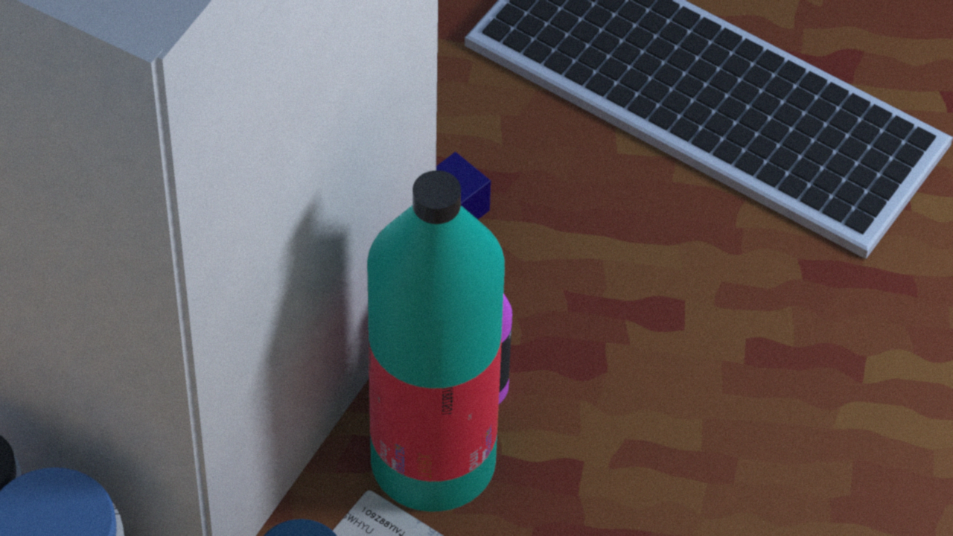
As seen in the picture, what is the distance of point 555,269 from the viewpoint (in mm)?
2176

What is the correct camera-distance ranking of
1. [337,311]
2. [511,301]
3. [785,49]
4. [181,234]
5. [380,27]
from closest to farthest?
[181,234], [380,27], [337,311], [511,301], [785,49]

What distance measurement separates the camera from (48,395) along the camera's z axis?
6.291ft

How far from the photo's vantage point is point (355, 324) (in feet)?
6.69

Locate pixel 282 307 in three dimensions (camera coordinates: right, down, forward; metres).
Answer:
(-0.124, 0.025, 1.890)

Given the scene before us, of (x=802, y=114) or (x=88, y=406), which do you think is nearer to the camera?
(x=88, y=406)

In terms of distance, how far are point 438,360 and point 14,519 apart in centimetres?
28.8

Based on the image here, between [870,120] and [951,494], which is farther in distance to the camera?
[870,120]

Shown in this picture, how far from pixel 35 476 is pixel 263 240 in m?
0.23

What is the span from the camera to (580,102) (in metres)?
2.26

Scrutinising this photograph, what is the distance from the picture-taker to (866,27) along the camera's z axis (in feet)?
7.61

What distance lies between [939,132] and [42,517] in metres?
0.77

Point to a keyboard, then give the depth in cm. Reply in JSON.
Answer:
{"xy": [724, 106], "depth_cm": 224.7}

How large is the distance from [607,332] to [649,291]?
0.05 meters

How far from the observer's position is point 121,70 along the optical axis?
5.176ft

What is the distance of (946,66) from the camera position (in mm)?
2297

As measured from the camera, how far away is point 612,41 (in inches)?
89.89

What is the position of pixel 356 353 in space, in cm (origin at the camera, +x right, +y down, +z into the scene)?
(-8.4, 6.0, 206.7)
